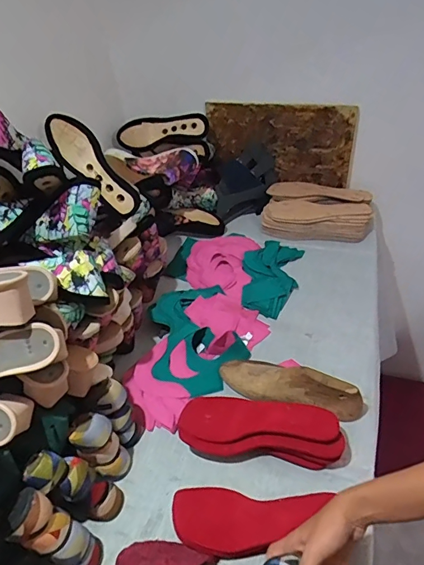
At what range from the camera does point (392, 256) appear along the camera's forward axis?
122.1cm

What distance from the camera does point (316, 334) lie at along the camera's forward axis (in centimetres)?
83.3

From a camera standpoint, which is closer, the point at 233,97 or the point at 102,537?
the point at 102,537

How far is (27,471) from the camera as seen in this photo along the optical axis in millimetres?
576

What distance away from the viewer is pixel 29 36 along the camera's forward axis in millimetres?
1086

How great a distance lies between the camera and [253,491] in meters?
0.63

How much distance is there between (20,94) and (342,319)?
3.401 ft

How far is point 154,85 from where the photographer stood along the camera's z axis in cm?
109.4

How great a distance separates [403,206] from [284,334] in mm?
475

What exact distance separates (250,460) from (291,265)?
18.11 inches

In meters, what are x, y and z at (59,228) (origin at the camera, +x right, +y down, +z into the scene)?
(-0.248, -0.088, 0.701)

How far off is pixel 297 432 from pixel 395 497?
207 millimetres

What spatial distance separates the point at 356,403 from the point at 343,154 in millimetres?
636

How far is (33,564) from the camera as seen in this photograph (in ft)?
1.86

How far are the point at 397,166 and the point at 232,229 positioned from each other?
1.342 ft

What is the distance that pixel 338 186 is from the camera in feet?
3.69

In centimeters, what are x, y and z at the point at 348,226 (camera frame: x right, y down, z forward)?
(31.8, -13.1, 100.6)

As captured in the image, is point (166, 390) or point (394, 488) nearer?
point (394, 488)

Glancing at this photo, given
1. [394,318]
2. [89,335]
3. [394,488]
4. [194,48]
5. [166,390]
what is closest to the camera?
[394,488]

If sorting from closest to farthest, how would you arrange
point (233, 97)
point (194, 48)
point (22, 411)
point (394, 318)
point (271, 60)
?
point (22, 411)
point (271, 60)
point (194, 48)
point (233, 97)
point (394, 318)

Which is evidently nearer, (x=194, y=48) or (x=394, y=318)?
(x=194, y=48)

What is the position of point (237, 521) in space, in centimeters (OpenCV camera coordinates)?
(3.4, 31.5, 56.8)

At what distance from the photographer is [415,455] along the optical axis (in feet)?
4.40
